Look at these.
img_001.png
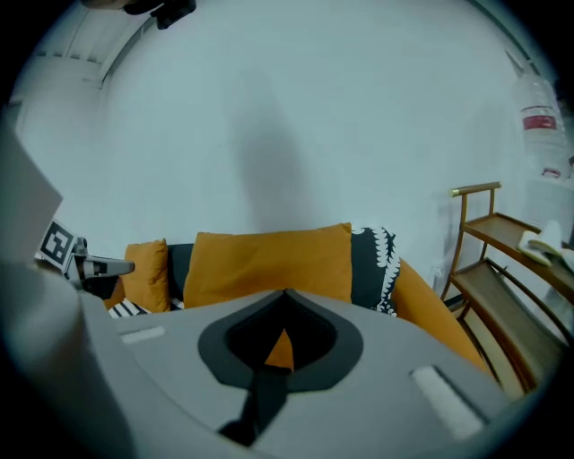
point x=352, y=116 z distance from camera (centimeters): 32.6
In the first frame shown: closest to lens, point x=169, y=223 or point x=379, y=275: point x=379, y=275
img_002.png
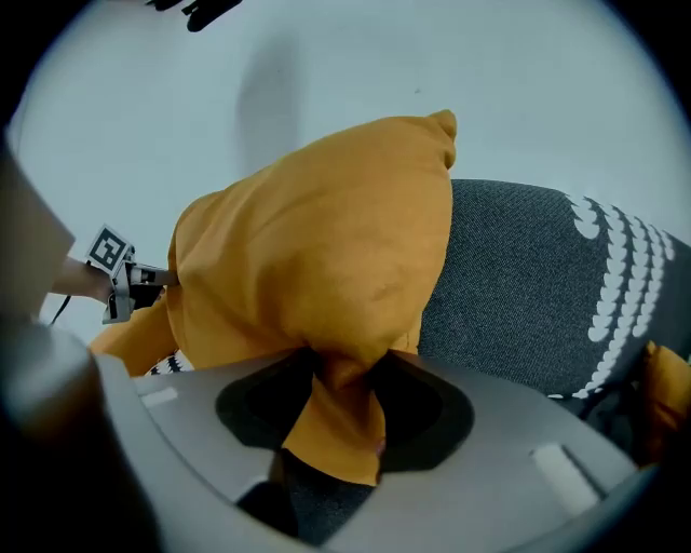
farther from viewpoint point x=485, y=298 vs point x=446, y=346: point x=446, y=346
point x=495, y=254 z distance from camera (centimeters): 13.3
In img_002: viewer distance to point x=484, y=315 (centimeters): 14.5
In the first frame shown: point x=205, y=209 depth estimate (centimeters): 51.6
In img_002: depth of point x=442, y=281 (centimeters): 16.2
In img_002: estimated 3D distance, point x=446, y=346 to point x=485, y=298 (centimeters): 7.3
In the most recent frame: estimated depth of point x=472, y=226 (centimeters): 14.1
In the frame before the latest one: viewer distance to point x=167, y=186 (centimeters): 52.3
